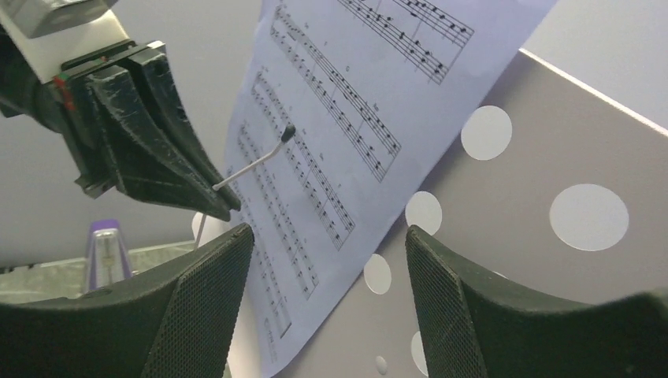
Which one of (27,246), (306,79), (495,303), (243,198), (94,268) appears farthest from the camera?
(27,246)

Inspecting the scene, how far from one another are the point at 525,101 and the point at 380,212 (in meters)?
0.080

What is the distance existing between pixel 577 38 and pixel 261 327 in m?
0.510

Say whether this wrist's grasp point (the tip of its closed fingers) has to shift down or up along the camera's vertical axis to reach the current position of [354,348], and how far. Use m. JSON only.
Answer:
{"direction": "down", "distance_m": 0.068}

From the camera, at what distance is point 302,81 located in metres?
0.219

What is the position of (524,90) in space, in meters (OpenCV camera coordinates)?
(0.062, -0.033, 0.114)

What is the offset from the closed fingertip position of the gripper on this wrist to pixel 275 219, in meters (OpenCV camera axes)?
(-0.041, 0.004, 0.099)

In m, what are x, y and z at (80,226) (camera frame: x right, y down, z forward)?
(-0.555, 0.083, 0.723)

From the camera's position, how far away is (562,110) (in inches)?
4.14

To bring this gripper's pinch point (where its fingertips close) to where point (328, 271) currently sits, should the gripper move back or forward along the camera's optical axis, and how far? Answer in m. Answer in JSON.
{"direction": "forward", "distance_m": 0.052}

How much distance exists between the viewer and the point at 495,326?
2.45 inches

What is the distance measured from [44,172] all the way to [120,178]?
53.5 centimetres

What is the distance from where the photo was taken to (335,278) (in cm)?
19.6

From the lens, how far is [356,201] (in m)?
0.181

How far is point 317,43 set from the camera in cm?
20.7

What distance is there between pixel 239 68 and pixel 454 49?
2.039 feet

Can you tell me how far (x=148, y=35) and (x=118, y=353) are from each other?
0.638 metres

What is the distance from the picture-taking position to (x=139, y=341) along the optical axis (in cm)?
6.7

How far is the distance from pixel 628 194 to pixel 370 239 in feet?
0.347

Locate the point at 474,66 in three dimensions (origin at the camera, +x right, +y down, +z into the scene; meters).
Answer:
(0.050, -0.045, 0.127)

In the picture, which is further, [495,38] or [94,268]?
[94,268]

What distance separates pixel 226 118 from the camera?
73.3 cm

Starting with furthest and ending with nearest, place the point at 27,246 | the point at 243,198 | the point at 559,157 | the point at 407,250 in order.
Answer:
the point at 27,246 > the point at 243,198 > the point at 407,250 > the point at 559,157

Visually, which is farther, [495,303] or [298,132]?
[298,132]

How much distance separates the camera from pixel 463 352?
0.078m

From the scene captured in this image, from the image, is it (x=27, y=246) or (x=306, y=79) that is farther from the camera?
(x=27, y=246)

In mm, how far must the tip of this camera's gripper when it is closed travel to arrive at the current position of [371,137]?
53
